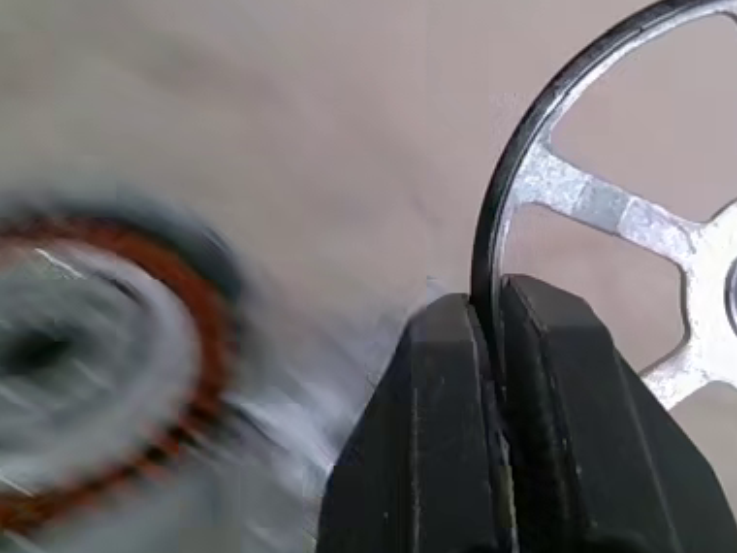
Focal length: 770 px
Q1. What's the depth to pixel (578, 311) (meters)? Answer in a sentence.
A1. Pixel (578, 311) sits 0.080 meters from the camera.

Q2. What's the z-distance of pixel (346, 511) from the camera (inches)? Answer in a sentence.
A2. The distance between the lens and pixel (346, 511) is 2.5 inches.

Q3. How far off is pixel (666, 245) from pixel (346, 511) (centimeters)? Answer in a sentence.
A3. As the crow flies, pixel (346, 511) to pixel (666, 245) is 5.5 centimeters.

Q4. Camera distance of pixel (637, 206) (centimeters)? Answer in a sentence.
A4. The estimated depth of pixel (637, 206) from the camera is 9.4 centimeters.

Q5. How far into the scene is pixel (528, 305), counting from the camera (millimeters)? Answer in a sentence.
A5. Pixel (528, 305) is at a depth of 81 millimeters.

